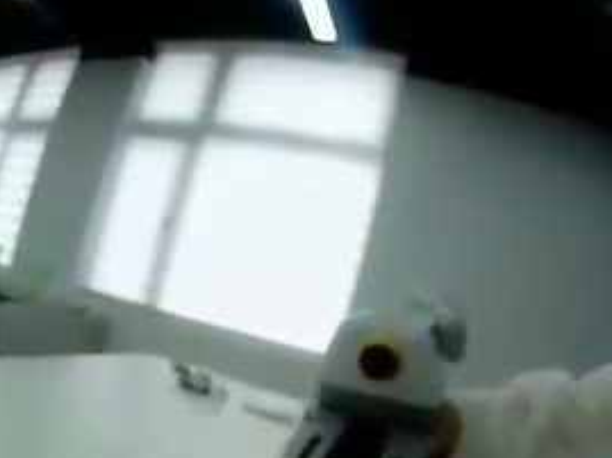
### Report the depth value at the spot at pixel 435,176. Answer in a sentence.
It's about 8.2 ft away.

### Report the depth value at the spot at pixel 451,240. Answer in a sentence.
It's about 7.9 ft away.

### Report the depth value at the spot at pixel 139,71. Answer in a sentence.
It's about 10.1 ft away.

